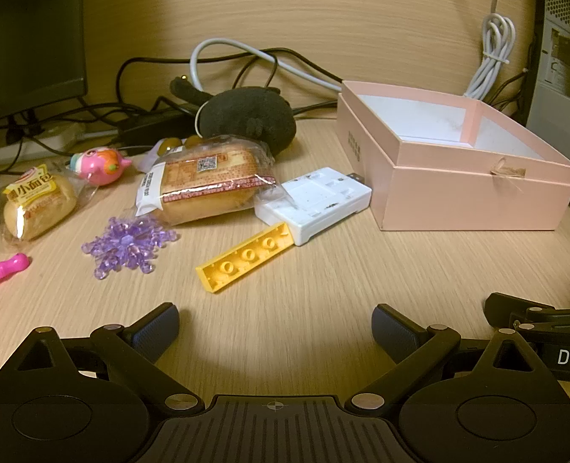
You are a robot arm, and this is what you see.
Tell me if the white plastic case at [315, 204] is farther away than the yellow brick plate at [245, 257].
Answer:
yes
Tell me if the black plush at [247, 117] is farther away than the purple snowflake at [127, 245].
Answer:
yes
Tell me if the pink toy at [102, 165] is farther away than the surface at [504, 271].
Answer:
yes
